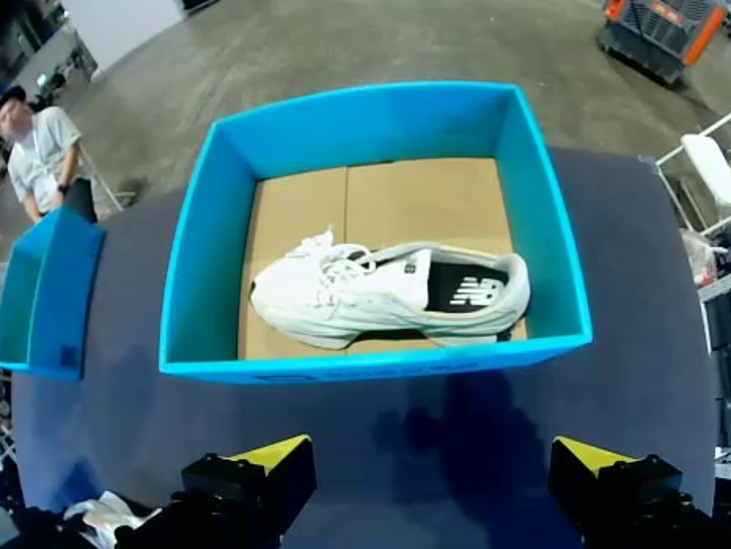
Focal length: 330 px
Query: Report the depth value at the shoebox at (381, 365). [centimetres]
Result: ~24.2 cm.
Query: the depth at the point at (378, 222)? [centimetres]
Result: ~42.4 cm.
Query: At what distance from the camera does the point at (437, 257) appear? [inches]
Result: ~12.2 in.
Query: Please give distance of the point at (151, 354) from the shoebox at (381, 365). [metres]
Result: ~0.393 m.
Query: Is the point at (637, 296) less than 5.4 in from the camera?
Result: No.
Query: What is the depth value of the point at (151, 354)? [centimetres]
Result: ~42.3 cm.
